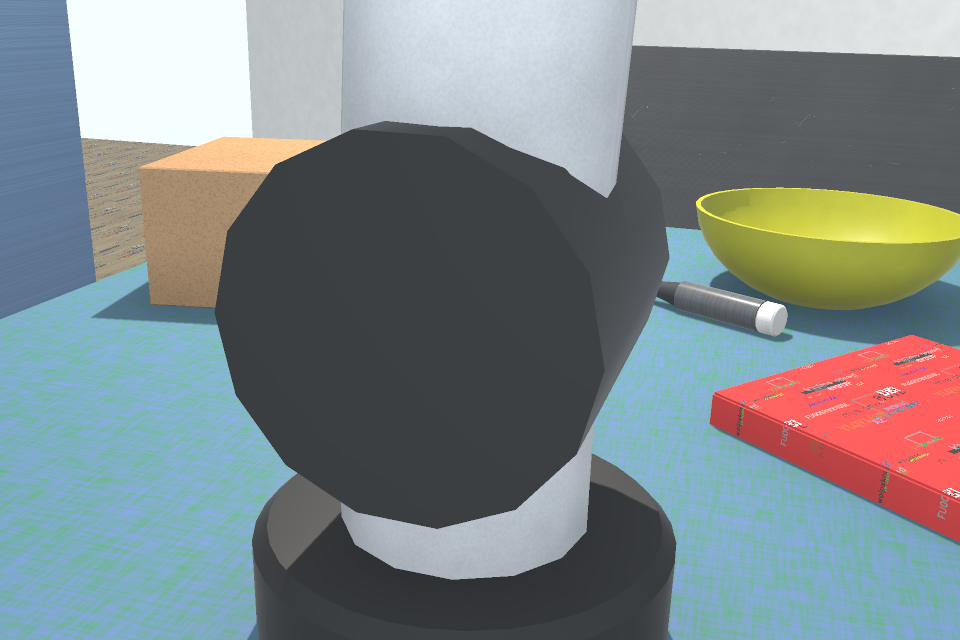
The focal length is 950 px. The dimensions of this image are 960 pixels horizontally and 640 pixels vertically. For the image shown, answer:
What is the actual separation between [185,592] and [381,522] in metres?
0.085

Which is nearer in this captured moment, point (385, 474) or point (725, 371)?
point (385, 474)

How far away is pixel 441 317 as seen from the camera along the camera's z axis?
19.3 centimetres

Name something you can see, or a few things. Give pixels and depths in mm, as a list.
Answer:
- bowl [824, 260]: 516 mm

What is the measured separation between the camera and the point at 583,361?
0.612ft

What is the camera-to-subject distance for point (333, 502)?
0.263 m

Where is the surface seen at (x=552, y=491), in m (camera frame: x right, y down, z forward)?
(0.018, 0.042, 0.231)

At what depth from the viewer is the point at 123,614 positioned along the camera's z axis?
27.0 cm

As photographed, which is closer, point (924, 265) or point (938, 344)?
point (938, 344)

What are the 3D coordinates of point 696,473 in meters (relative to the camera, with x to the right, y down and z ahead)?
(0.082, 0.058, 0.361)

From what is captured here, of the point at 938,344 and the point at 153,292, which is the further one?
the point at 153,292

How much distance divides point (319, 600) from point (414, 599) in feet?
0.072

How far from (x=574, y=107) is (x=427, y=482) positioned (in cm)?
8.6

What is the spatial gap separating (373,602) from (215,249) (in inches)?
13.61

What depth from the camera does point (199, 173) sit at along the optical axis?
514mm

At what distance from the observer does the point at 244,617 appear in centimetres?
27.0

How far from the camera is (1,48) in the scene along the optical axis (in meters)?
0.813

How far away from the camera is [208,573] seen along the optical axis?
29.0 centimetres
